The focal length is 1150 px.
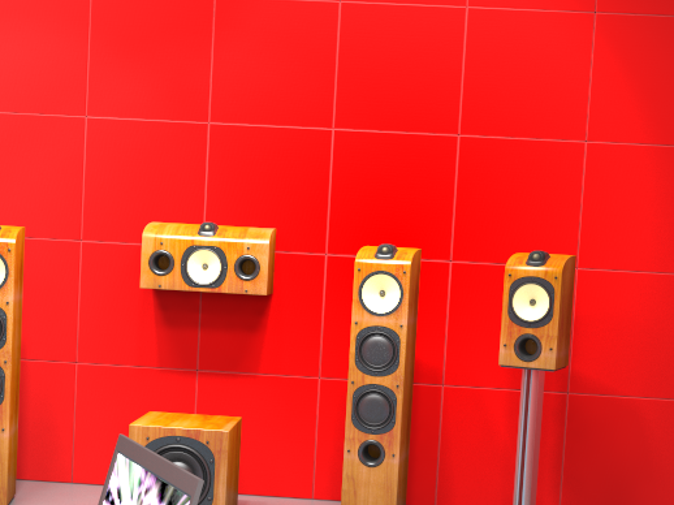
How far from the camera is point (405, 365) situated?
410 centimetres

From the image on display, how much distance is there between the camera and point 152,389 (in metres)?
4.68

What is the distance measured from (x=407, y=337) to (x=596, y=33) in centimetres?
147

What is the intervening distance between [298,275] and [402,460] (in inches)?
35.9

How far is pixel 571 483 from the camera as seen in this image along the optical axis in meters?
4.60

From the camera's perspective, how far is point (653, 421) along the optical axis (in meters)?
4.59

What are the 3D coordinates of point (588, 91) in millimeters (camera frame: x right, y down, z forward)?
(989, -628, 4603)

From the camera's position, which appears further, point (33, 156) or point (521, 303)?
point (33, 156)

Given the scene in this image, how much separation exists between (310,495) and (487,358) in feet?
2.98

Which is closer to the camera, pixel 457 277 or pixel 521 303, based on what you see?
pixel 521 303

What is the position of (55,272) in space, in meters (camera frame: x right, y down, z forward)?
(-1.15, 0.08, 4.70)

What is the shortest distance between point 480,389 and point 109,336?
1.52m

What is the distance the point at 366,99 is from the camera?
464cm

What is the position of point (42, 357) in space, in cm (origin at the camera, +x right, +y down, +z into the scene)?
(-121, 43, 471)

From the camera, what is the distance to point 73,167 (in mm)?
4700

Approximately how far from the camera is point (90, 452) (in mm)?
4693

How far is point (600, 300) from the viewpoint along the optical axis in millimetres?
4597

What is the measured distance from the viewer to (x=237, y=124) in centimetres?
467

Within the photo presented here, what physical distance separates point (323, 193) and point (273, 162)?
0.23 meters

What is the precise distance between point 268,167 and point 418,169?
23.6 inches

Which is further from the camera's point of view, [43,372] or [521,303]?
[43,372]
